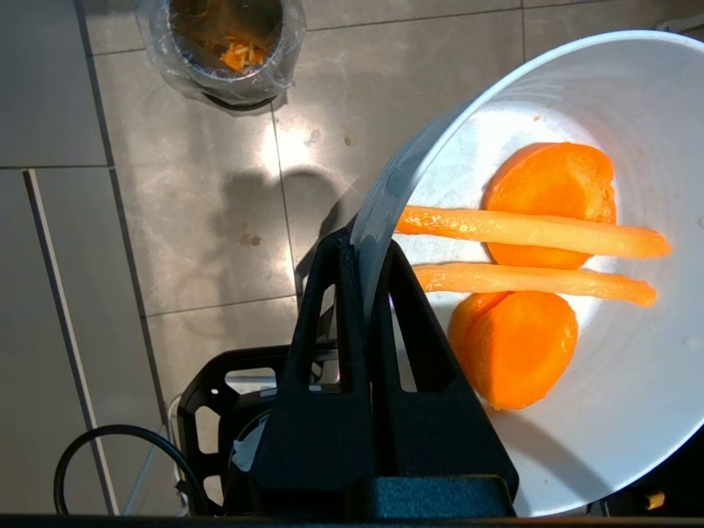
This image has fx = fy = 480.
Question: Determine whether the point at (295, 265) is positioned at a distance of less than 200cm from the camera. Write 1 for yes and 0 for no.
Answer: 1

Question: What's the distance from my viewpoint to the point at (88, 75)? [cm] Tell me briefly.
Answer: I'd estimate 89.8cm.

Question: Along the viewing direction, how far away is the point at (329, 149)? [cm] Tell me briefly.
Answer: Looks like 110.7cm.

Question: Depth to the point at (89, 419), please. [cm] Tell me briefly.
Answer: Close to 70.9cm.

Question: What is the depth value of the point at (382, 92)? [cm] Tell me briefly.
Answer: The point at (382, 92) sits about 110.0cm away.

